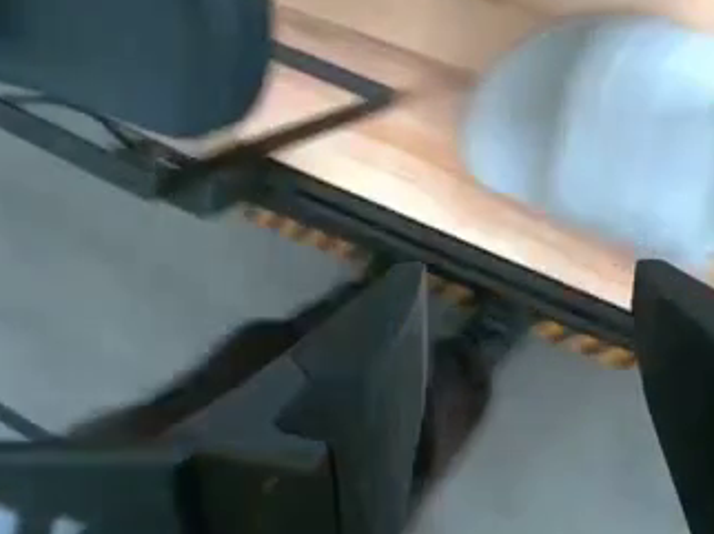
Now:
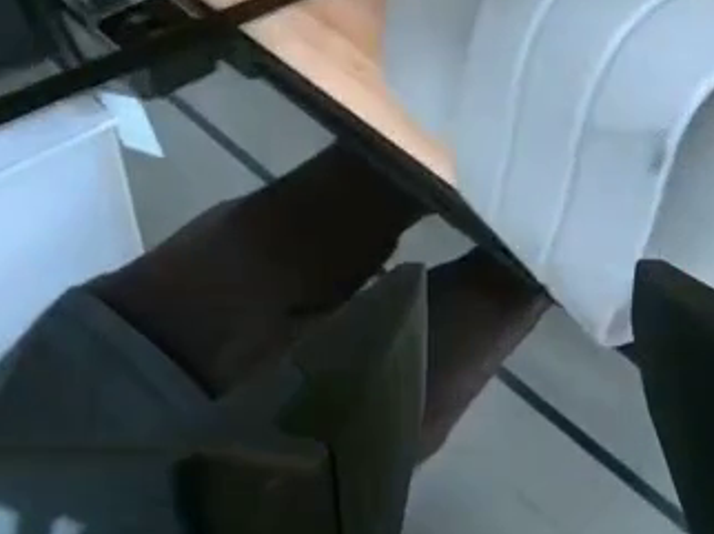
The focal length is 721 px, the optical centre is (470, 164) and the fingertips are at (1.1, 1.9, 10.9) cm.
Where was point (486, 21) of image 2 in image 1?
[574, 86]
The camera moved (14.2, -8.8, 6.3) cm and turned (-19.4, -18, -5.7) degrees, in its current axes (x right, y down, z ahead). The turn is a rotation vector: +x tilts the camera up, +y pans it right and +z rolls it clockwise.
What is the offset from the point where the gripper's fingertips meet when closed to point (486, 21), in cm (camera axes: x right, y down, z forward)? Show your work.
Same point in image 1: (574, 86)
Lens distortion: small
Corrected for the turn = (574, 86) rotated by (19.4, 18, 5.7) degrees = (876, -181)
Disparity in x = 876 - 486 = 390 px
Pixels from centre = 876 - 470 = 406 px
Depth = (focal length * move right - pixels from centre * move ahead) / disparity = (721 * 14.2 - 406 * 6.3) / 390 = (10238.2 - 2557.8) / 390 = 7680.4 / 390 = 19.7 cm
Right of the camera = (x - centre x) * depth / focal length = (486 - 470) * 19.7 / 721 = 0.4 cm
Down from the camera = (y - centre y) * depth / focal length = (21 - 164) * 19.7 / 721 = -3.9 cm
Offset = (right, down, depth) - fingertips = (0.4, -3.9, 19.7) - (1.1, 1.9, 10.9) = (-0.7, -5.8, 8.8) cm
If I closed now, would that point be between the fingertips? no
